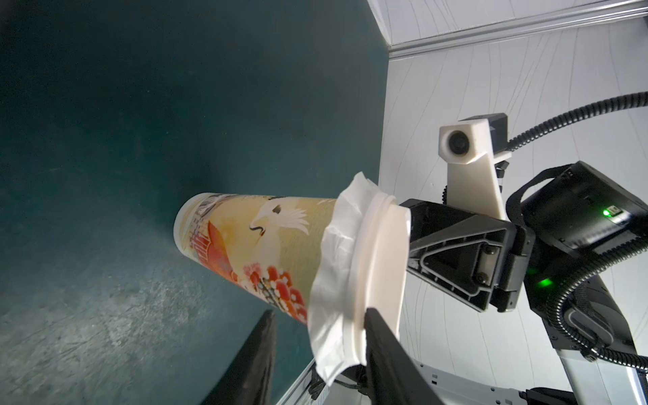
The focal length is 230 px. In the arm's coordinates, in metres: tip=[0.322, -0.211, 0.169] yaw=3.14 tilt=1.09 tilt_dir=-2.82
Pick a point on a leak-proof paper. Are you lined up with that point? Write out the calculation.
Leak-proof paper: at (330, 280)
Where the gripper would land if lowered straight down: (321, 326)
Offset right in the picture ~ 0.006 m
Offset up in the picture ~ 0.016 m
Picture right, in the arm's axes = (cos(yaw), sin(yaw)) = (cos(3.14), sin(3.14)) = (-1.000, 0.002)
Picture up, in the arm's axes = (-sin(yaw), cos(yaw)) = (-0.002, -1.000)
Move = offset right * picture right + offset up * picture up = 0.006 * (-1.000, 0.002) + 0.016 * (-0.002, -1.000) = (-0.006, -0.016) m
Goal = tip + move = (0.322, -0.211) + (-0.006, -0.016) = (0.316, -0.227) m
Distance to move = sqrt((-0.006)**2 + (-0.016)**2) = 0.017 m
Lined up (within 0.02 m)? 0.017 < 0.02, so yes
